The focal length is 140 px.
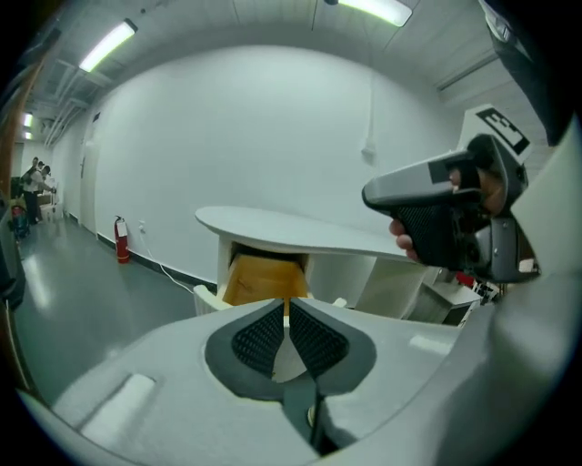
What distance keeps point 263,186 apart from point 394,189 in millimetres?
841

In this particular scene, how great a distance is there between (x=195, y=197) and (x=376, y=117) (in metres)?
1.48

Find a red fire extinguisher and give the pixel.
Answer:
(121, 238)

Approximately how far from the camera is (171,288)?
874mm

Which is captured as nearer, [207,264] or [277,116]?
[277,116]

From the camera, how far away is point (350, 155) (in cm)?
82.2

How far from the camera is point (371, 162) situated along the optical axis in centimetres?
83.4

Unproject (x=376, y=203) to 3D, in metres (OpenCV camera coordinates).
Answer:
(0.082, -0.027, 0.117)

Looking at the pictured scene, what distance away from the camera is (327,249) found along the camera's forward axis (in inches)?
13.47

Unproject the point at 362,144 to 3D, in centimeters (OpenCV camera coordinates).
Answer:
(50.1, -61.5, 80.4)

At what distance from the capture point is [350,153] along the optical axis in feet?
2.69

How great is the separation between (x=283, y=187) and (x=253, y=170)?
0.23m

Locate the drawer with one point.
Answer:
[262, 277]

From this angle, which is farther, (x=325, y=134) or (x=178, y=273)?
(x=178, y=273)

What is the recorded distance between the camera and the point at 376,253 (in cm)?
39.3

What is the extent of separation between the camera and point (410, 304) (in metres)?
0.62

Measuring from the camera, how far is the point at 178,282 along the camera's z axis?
96.7cm

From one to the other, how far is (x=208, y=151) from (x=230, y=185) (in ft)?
1.00
